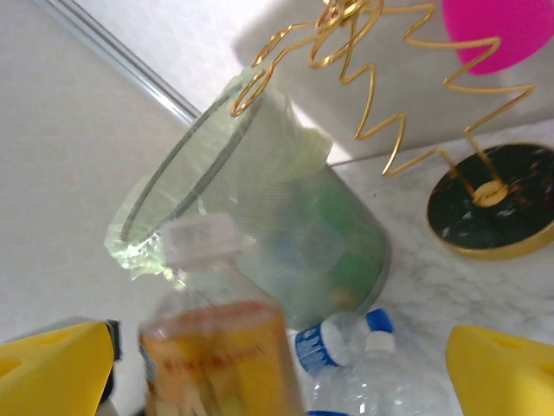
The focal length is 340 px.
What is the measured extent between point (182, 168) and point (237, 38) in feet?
0.74

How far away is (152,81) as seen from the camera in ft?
2.45

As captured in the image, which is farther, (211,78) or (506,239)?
(211,78)

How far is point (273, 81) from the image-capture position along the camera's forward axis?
1.109ft

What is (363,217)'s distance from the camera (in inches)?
17.62

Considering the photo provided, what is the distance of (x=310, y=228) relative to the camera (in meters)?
0.37

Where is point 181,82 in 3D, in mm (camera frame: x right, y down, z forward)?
(-205, -274, 727)

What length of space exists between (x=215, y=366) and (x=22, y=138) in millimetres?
691

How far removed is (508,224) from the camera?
0.36 meters

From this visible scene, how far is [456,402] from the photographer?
1.029 ft

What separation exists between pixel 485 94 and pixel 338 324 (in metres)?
0.35

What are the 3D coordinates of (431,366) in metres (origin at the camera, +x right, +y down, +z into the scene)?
(0.159, 0.160, 0.348)

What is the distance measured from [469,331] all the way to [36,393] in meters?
0.10

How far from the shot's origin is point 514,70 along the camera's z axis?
0.40 meters

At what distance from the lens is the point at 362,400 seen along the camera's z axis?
14.90 inches

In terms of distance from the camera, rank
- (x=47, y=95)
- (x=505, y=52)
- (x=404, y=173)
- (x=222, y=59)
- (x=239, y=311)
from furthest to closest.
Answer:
(x=47, y=95)
(x=222, y=59)
(x=404, y=173)
(x=505, y=52)
(x=239, y=311)

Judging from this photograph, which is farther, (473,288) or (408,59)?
(408,59)

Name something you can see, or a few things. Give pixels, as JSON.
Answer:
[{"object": "gold wire stand", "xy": [489, 195]}]
